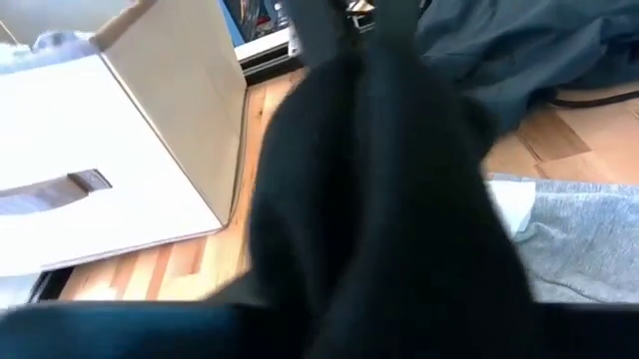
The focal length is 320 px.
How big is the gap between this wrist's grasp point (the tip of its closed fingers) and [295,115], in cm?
5.5

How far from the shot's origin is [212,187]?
1.077 ft

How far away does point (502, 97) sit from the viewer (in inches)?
11.60

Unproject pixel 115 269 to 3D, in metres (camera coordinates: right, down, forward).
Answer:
(-0.233, 0.098, 0.362)

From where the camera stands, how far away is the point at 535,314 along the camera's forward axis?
42 mm

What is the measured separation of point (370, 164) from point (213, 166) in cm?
30.3

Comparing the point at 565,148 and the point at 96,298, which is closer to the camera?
the point at 565,148

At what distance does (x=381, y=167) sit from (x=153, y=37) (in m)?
0.274

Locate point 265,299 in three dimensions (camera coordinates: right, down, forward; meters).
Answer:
(-0.010, 0.021, 0.058)

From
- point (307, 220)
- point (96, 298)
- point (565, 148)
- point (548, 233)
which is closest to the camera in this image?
point (307, 220)

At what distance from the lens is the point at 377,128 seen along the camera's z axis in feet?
0.208

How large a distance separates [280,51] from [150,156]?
35.7 cm

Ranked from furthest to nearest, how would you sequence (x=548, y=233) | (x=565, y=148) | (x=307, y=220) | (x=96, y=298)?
(x=96, y=298) → (x=565, y=148) → (x=548, y=233) → (x=307, y=220)

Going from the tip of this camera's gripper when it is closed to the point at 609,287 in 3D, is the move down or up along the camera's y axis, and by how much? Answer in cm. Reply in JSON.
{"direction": "down", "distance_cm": 3.6}

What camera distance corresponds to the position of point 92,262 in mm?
383

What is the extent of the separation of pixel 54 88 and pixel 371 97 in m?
0.239

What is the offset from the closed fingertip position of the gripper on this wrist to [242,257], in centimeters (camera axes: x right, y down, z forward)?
(-8.7, 5.3, 20.3)

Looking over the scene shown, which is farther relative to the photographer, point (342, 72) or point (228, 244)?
point (228, 244)

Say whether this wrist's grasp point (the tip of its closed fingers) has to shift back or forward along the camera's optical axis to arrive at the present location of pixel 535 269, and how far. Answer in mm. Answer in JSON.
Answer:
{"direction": "forward", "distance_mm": 79}

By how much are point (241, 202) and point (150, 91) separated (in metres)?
0.155

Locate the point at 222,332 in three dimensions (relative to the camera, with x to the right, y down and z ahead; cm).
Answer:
(-1.1, 1.6, 3.4)

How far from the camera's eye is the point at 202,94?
1.114 feet

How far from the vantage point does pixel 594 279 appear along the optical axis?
0.568 ft

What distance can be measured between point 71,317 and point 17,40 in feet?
1.998

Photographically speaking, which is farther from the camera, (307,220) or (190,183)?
(190,183)

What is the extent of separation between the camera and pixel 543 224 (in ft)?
0.650

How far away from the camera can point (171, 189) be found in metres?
0.293
